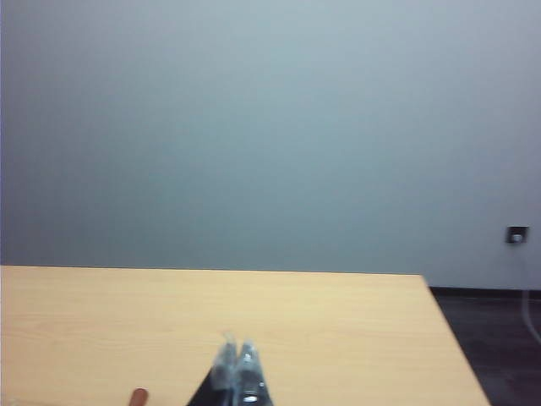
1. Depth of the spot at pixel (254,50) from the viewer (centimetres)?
158.9 cm
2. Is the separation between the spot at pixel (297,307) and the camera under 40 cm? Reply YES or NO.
NO
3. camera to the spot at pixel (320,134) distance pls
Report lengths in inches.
68.5 in
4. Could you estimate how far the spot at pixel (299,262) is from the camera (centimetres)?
202.7 cm
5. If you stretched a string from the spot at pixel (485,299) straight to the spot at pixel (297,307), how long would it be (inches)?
68.8 in
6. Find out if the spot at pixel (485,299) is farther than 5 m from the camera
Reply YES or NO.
NO
